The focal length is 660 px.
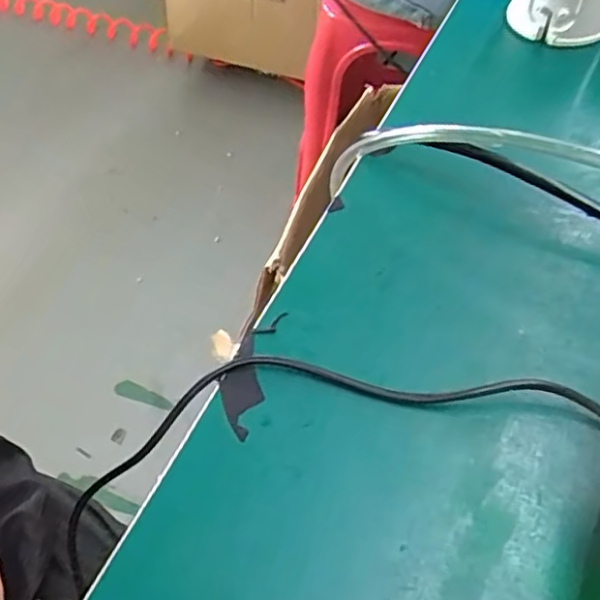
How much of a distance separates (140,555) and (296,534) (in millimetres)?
48

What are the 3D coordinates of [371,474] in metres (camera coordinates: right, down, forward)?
(0.023, 0.057, 0.216)

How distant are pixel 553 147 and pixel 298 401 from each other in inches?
5.13

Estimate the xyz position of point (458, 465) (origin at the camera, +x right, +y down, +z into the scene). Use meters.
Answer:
(0.051, 0.053, 0.217)

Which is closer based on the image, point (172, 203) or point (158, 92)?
point (172, 203)

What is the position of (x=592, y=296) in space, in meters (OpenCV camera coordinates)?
(0.111, -0.001, 0.256)

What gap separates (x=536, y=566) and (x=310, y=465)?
7.3 cm

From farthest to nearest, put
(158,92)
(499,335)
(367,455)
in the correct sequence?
1. (158,92)
2. (499,335)
3. (367,455)

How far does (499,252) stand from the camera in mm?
278

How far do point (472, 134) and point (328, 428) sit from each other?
0.413ft

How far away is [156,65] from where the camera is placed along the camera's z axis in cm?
163.2

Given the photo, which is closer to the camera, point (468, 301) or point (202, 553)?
point (202, 553)

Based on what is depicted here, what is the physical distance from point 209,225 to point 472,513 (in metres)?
1.14

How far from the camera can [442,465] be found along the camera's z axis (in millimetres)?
217

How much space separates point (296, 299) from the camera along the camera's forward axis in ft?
0.85

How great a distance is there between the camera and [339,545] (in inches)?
7.97

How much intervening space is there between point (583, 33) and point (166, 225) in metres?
1.10

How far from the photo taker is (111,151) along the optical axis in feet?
4.79

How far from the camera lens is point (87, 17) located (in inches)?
67.14

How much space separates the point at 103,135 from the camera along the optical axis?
1.49 m

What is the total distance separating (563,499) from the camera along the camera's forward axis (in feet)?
0.68

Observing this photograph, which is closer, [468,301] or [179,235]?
[468,301]

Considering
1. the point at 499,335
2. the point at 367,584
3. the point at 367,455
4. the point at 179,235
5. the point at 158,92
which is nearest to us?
the point at 367,584
